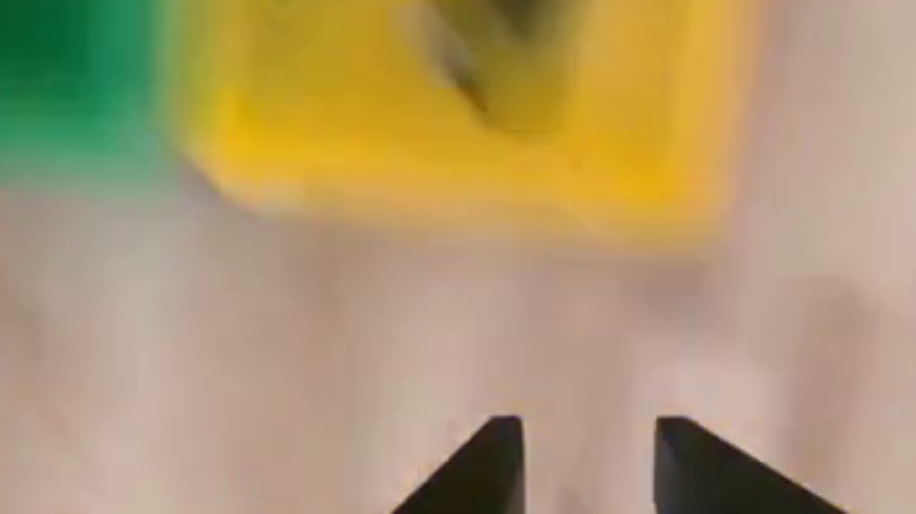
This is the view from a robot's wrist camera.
the yellow bin @ (x=463, y=32) left-right offset from the fingertips: left 2.5 cm
remaining stroke from the gripper tips to the yellow bin @ (x=463, y=32): 13.8 cm
Cam view up-or-down from the tool axis for the yellow bin @ (x=463, y=32): up
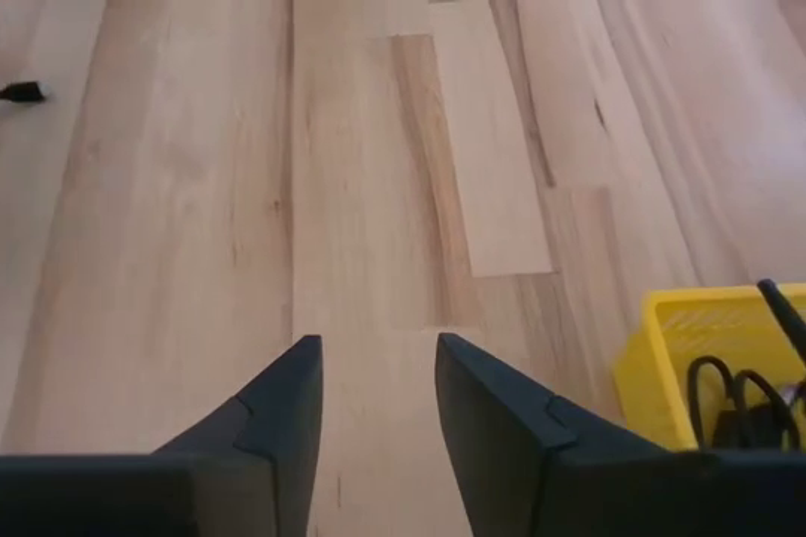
the yellow plastic basket @ (x=721, y=373) left-right offset from the fingertips: right 16.1 cm
remaining stroke from the gripper tips to the yellow plastic basket @ (x=721, y=373): 8.9 cm
Cam view up-or-down from the tool axis for the yellow plastic basket @ (x=721, y=373): down
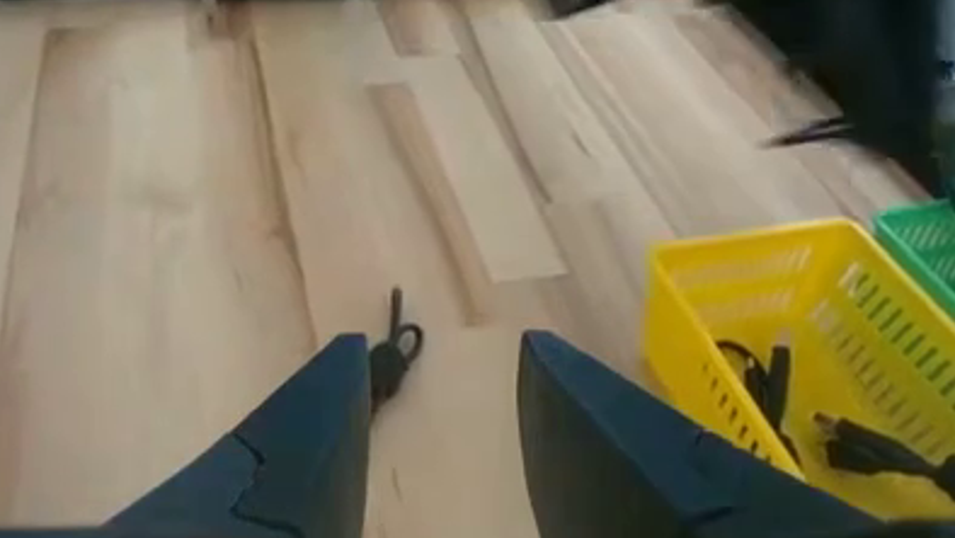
the yellow basket @ (x=822, y=371) left-right offset from the fingertips: right 19.9 cm
remaining stroke from the gripper tips to the yellow basket @ (x=822, y=371): 22.5 cm
Cam view up-or-down from the tool axis for the yellow basket @ (x=822, y=371): down
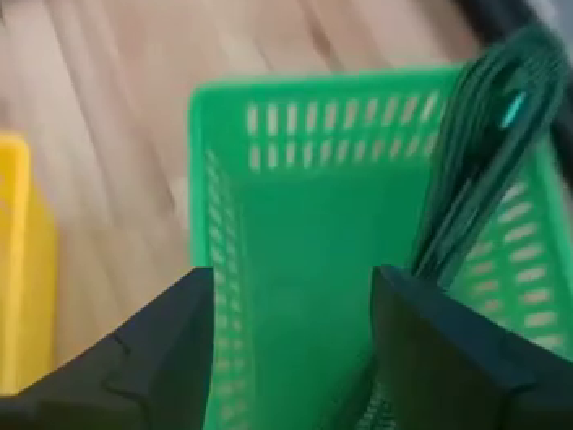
the green basket @ (x=299, y=227) left-right offset from the fingertips: right 1.1 cm
remaining stroke from the gripper tips to the green basket @ (x=299, y=227): 10.4 cm
